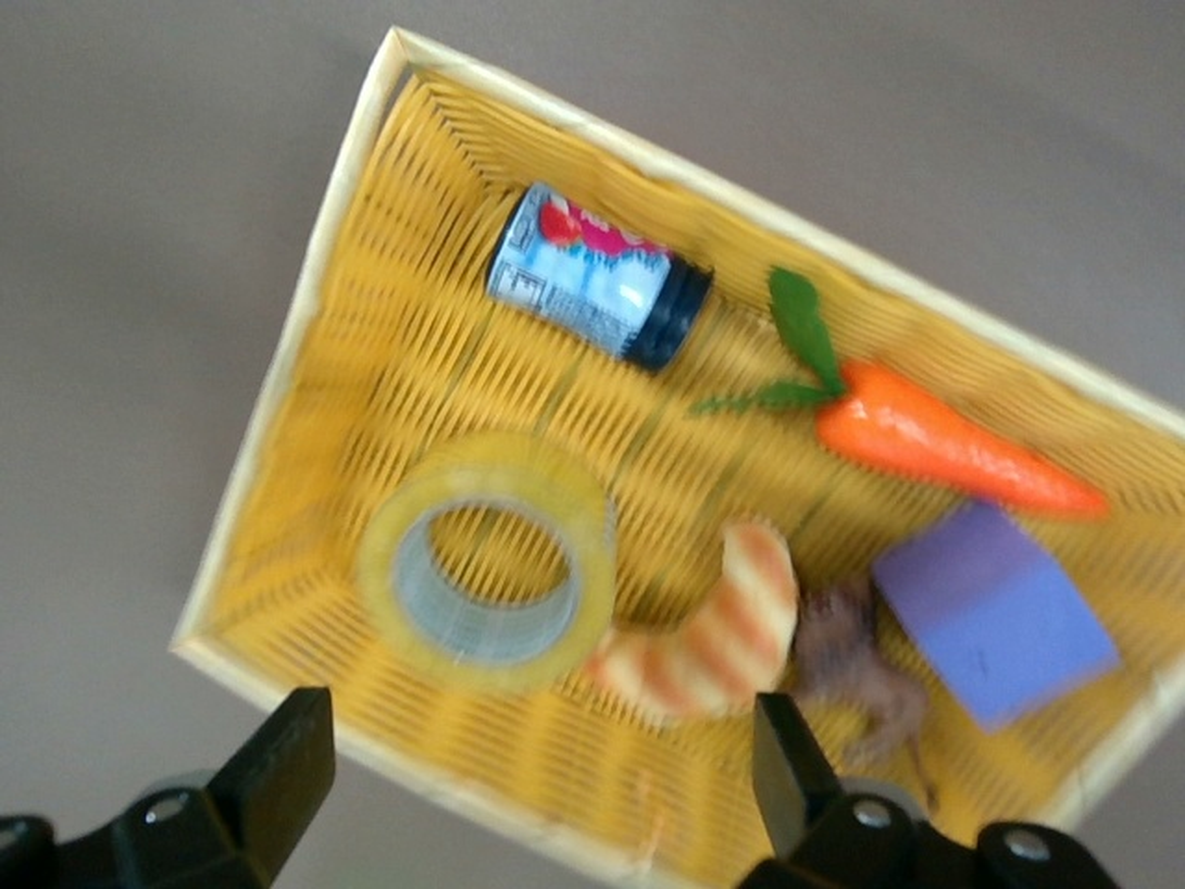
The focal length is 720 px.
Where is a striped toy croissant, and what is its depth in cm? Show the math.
Location: (706, 667)
Endpoints: (637, 709), (792, 568)
Apparent size = √((792 - 637)² + (709 - 568)²) = 210 px
Real size ≈ 10.1 cm
Distance from the camera = focal length · real size / apparent size = 720 · 10.1 / 210 = 34.6 cm
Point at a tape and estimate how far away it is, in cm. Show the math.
Location: (458, 638)
Endpoints: (486, 434), (486, 688)
Apparent size = 688 - 434 = 254 px
Real size ≈ 11.4 cm
Distance from the camera = focal length · real size / apparent size = 720 · 11.4 / 254 = 32.3 cm
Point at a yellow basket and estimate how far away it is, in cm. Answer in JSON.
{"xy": [400, 360], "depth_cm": 33.1}
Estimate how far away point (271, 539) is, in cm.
33.3
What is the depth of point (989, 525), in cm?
31.1
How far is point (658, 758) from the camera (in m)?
0.38
